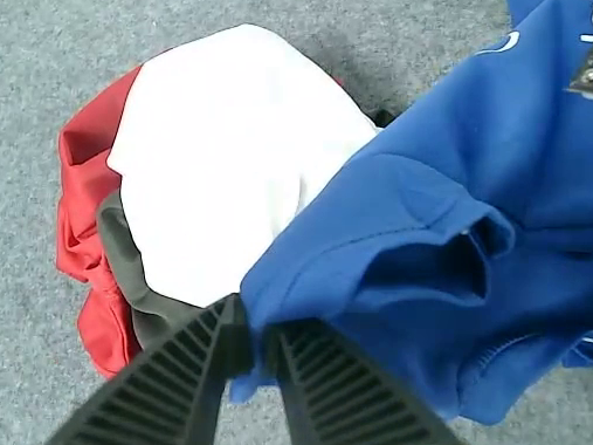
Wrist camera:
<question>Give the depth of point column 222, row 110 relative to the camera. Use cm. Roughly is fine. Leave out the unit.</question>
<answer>26</answer>
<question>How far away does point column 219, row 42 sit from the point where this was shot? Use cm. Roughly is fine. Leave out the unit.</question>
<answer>27</answer>
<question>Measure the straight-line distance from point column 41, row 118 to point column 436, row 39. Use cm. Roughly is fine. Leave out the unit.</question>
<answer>33</answer>
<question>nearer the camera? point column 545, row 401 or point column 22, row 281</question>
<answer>point column 545, row 401</answer>
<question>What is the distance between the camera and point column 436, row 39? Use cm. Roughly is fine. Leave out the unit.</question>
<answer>35</answer>
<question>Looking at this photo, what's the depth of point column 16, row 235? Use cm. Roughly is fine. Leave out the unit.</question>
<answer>43</answer>
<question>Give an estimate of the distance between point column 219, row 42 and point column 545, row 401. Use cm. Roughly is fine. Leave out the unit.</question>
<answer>25</answer>
